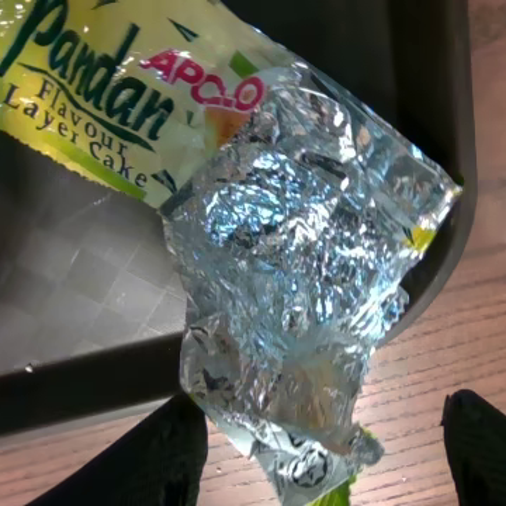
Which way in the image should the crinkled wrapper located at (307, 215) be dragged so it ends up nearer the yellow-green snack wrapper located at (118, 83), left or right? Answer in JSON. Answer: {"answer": "left"}
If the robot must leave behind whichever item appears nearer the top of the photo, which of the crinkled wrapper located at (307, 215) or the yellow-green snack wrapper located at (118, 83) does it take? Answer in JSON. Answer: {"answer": "the crinkled wrapper"}
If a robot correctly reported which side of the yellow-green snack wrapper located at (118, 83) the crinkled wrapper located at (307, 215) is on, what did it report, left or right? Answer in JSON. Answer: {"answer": "right"}
